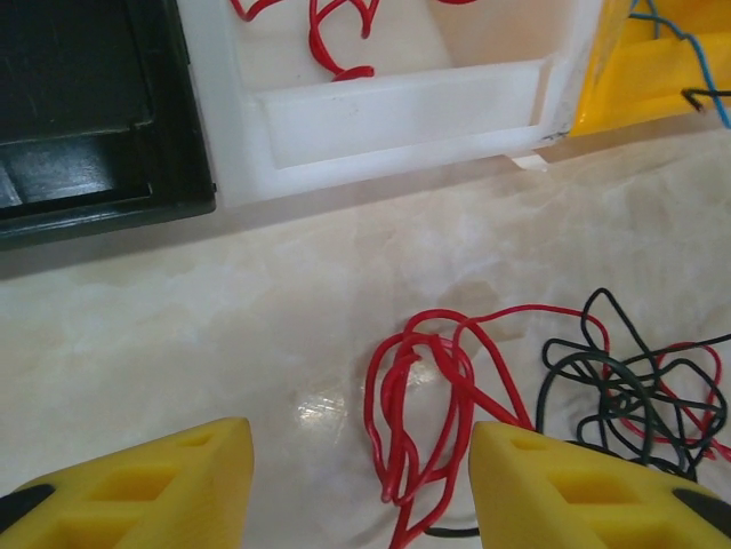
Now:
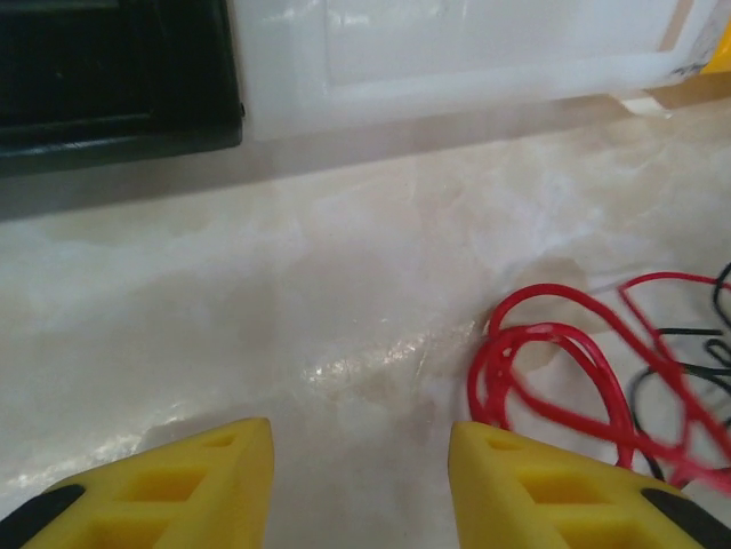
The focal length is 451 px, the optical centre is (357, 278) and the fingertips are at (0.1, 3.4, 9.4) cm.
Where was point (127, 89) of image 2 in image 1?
[134, 180]
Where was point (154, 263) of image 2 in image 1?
[155, 298]
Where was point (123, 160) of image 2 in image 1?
[130, 227]
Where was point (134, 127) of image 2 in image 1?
[139, 203]
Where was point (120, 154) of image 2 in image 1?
[128, 223]
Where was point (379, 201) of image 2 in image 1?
[328, 244]
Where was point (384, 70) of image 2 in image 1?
[316, 156]
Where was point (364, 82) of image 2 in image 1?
[303, 164]
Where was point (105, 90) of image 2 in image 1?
[119, 182]
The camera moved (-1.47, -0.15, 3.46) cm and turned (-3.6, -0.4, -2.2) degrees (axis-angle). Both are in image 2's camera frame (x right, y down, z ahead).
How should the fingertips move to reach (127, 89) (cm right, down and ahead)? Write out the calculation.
In image 1: (134, 180)
Lens distortion: small
With the camera's turn undone = (134, 180) rotated by (3.6, 0.4, 2.2) degrees = (139, 142)
Shift in y = 142 - 89 = 53 px
Pixels from centre = 142 - 278 = -136 px
Depth = (focal length × move down - pixels from centre × move ahead) / shift = (451 × (-0.15) - (-136) × 3.46) / 53 = (-67.65 - (-470.56)) / 53 = 402.91 / 53 = 7.6 cm
Right of the camera = (x - centre x) × depth / focal length = (127 - 357) × 7.6 / 451 = -3.9 cm
Down from the camera = (y - centre y) × depth / focal length = (89 - 278) × 7.6 / 451 = -3.2 cm
From the fingertips = (right, down, depth) - fingertips = (-3.9, -3.2, 7.6) - (0.1, 3.4, 9.4) = (-4.0, -6.6, -1.8) cm
Between the fingers? no
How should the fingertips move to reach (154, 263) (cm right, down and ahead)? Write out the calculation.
In image 1: (155, 298)
Lens distortion: small
With the camera's turn undone = (155, 298) rotated by (3.6, 0.4, 2.2) degrees = (159, 262)
Shift in x = 159 - 154 = 5 px, too small to triangulate
Estimated depth ≈ 10.5 cm
Right of the camera = (x - centre x) × depth / focal length = (154 - 357) × 10.5 / 451 = -4.7 cm
Down from the camera = (y - centre y) × depth / focal length = (263 - 278) × 10.5 / 451 = -0.3 cm
From the fingertips = (right, down, depth) - fingertips = (-4.7, -0.3, 10.5) - (0.1, 3.4, 9.4) = (-4.8, -3.7, 1.1) cm
Between the fingers? no
